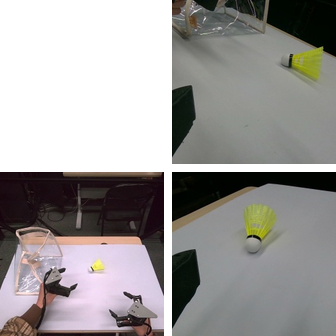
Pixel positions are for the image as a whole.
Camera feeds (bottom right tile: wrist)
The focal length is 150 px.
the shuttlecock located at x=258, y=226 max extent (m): 0.075
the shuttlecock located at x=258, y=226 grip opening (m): 0.047
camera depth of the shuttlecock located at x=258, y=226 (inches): 10.1
